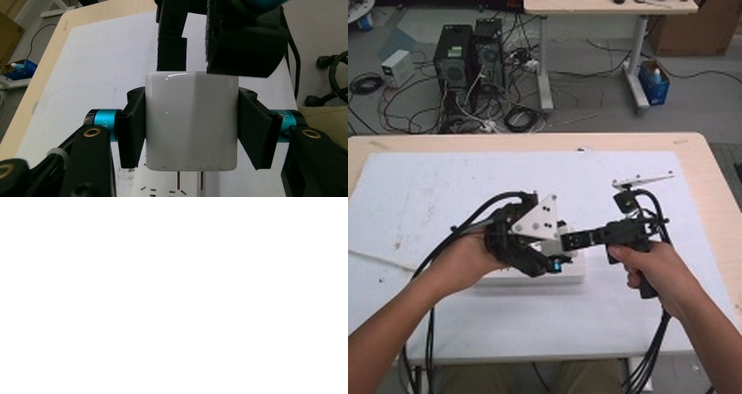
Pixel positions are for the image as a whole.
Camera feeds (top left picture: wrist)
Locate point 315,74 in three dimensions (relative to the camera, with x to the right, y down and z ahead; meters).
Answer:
(0.720, -0.120, 0.899)

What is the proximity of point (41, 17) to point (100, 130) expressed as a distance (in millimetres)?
2570

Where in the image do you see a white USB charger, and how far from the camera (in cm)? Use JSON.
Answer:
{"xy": [193, 123], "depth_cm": 8.6}

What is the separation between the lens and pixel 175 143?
8.7 cm

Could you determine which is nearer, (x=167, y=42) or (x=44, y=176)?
(x=44, y=176)

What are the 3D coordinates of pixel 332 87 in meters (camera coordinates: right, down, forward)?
(0.713, -0.050, 0.794)

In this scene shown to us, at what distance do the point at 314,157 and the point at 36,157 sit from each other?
428 mm

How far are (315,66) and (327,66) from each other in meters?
0.05

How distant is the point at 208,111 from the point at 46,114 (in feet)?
1.36

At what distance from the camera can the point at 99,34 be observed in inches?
17.74

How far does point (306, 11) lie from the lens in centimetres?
106.9

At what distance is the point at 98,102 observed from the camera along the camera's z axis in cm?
35.4

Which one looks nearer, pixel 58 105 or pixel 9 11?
pixel 58 105

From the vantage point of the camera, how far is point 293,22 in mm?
1060

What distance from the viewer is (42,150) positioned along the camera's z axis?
34.2 cm

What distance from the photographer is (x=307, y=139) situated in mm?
64

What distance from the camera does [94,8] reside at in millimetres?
526

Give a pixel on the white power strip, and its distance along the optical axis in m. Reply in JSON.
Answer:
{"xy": [136, 189], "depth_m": 0.234}

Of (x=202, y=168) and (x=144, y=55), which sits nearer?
(x=202, y=168)
